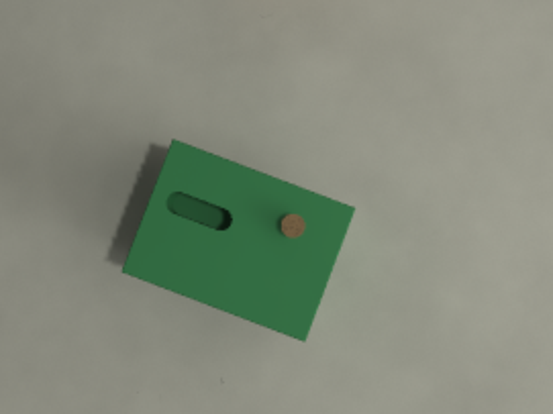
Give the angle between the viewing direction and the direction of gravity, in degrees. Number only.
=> 2
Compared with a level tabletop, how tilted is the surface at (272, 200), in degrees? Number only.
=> 0
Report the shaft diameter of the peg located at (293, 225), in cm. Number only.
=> 0.9
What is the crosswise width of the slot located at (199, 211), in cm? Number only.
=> 0.9
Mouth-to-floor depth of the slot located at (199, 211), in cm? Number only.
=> 1.7
